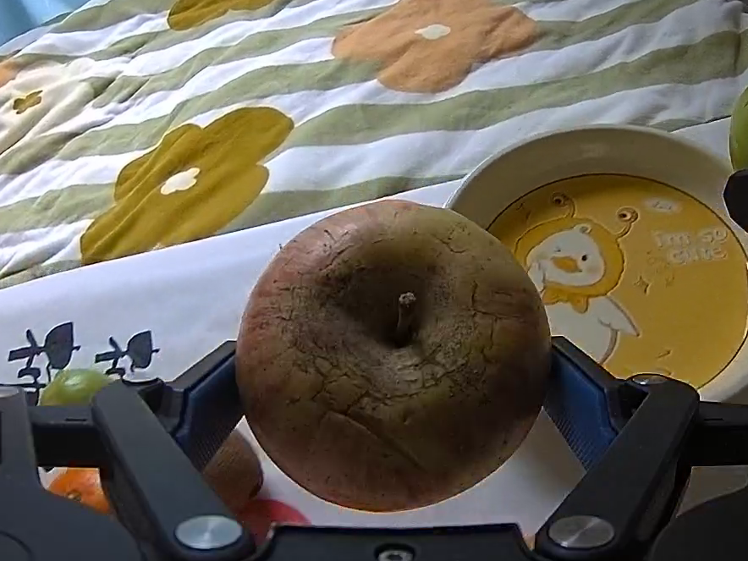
If I stand where the camera is, which way do I move my hand to go from the brown kiwi to the small green fruit at 73,387, right or left?
left

To push the small green fruit at 73,387 away from the brown kiwi, which side of the small green fruit at 73,387 does my hand go on, left or right, from the camera's view?
right

